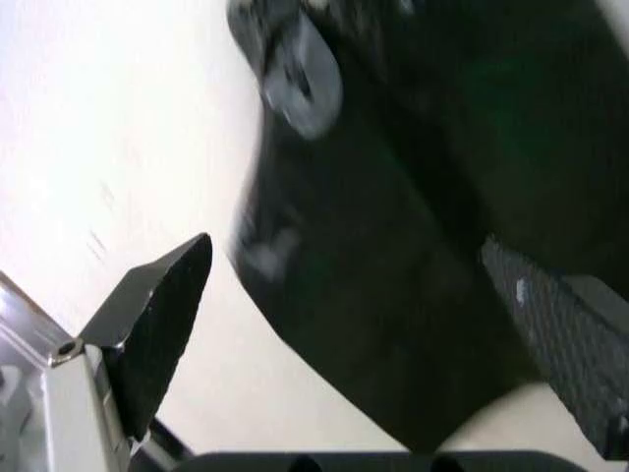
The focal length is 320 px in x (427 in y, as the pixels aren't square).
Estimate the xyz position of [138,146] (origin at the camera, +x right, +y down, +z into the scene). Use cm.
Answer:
(-21.0, -8.3, 38.8)

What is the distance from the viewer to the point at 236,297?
453mm

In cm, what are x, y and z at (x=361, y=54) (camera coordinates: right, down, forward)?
(3.5, -9.5, 22.2)

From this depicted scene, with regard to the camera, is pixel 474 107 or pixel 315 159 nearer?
pixel 474 107

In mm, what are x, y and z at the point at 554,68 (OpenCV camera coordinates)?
(141, -73, 183)

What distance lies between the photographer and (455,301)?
300 millimetres

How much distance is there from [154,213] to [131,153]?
0.217ft

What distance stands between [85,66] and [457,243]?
416 millimetres

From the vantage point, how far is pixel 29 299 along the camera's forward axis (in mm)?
707

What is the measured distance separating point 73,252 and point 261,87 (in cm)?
50.0

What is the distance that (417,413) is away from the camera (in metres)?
0.366

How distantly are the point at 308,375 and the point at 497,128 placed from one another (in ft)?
1.185

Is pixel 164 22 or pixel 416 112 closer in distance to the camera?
pixel 416 112

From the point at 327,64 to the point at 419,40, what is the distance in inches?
2.48

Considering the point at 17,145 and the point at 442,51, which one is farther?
the point at 17,145

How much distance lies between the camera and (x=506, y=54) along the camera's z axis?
0.622ft

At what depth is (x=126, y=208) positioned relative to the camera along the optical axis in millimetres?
452

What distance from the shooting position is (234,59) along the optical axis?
295 millimetres

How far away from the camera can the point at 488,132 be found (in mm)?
215

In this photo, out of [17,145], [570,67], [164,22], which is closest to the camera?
[570,67]

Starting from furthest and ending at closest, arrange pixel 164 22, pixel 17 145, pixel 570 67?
pixel 17 145 > pixel 164 22 > pixel 570 67

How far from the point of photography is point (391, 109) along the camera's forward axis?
23.2 centimetres
